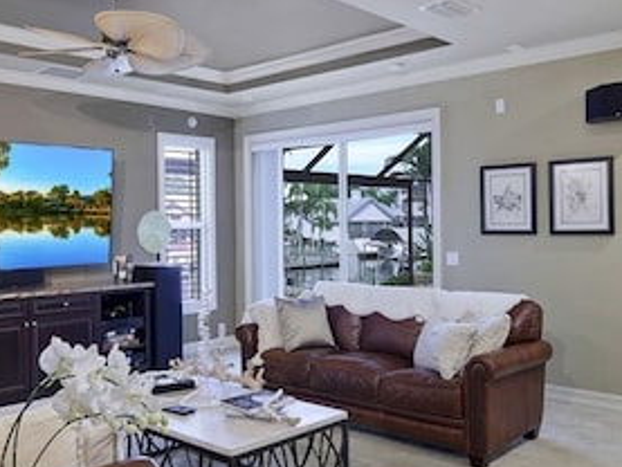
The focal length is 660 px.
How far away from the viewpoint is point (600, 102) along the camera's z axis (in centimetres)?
487

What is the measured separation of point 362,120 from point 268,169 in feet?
4.86

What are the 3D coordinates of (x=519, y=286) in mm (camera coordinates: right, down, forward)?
(1721, 436, 5431)

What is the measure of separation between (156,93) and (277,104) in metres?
1.30

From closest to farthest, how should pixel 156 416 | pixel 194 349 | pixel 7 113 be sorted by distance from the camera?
pixel 156 416, pixel 7 113, pixel 194 349

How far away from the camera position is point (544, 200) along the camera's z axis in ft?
17.4

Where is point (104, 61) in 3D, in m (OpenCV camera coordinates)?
(-1.29, -1.07, 4.08)

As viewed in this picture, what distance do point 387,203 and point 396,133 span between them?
2.35 feet

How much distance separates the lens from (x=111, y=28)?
3678 millimetres

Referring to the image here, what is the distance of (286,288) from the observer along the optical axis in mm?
7369

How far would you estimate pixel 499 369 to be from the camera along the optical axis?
377cm

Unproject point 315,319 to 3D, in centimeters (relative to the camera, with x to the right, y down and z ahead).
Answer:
(3, 65, 492)

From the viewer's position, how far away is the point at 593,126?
501cm

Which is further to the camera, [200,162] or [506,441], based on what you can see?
[200,162]

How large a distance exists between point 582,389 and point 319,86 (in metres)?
3.68

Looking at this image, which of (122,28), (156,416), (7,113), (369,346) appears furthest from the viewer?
(7,113)

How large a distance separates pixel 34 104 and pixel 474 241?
415cm

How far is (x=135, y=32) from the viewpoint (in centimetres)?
374

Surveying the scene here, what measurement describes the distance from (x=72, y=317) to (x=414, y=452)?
321 centimetres

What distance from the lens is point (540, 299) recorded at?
534 cm

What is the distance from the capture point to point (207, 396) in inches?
141

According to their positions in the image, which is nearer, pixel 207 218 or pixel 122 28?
pixel 122 28

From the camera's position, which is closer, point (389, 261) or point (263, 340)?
point (263, 340)
